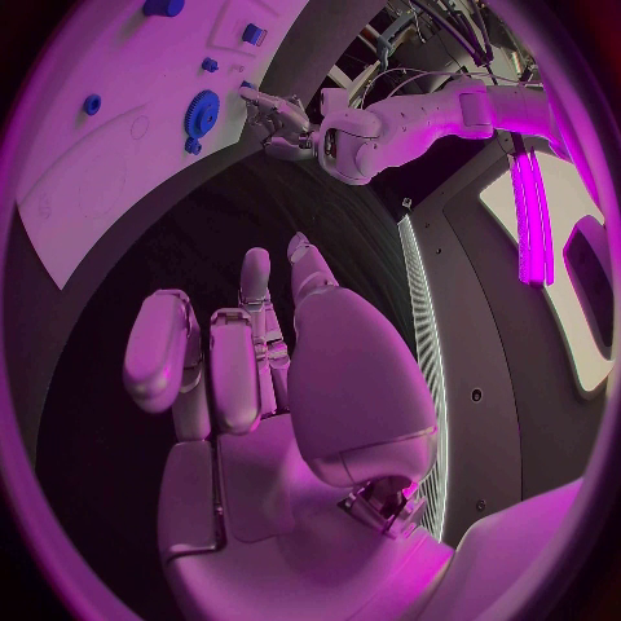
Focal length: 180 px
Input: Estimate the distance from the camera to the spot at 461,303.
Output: Estimated at 1.2 meters.
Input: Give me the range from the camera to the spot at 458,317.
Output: 1.2 meters or so.
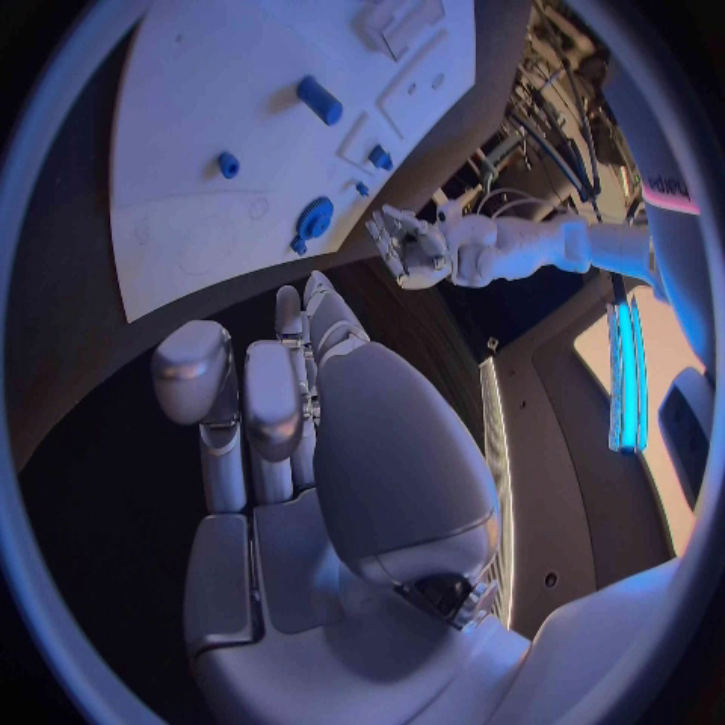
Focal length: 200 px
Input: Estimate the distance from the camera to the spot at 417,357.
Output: Estimated at 1.4 meters.
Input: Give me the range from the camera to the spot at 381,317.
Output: 1.3 meters or so.
